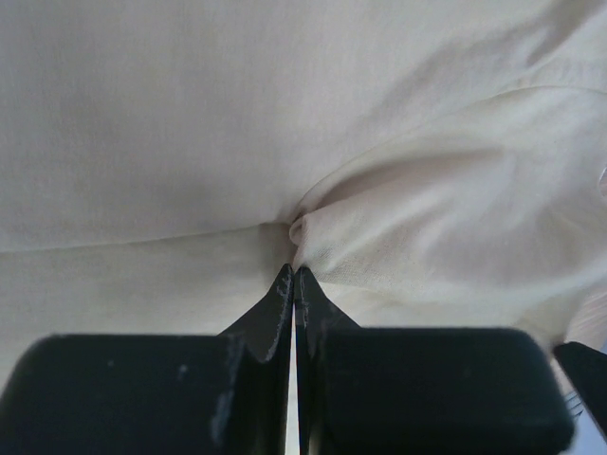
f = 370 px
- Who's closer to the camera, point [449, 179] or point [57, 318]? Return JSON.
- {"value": "point [57, 318]"}
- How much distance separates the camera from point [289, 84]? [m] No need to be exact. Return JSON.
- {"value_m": 0.13}
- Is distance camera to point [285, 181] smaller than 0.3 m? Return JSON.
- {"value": true}
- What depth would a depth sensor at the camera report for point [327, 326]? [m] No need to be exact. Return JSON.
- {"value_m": 0.09}
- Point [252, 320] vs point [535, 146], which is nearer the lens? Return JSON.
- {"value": "point [252, 320]"}
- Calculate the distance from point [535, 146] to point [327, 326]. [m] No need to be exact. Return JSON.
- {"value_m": 0.19}
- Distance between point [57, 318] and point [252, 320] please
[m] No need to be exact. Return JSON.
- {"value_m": 0.08}
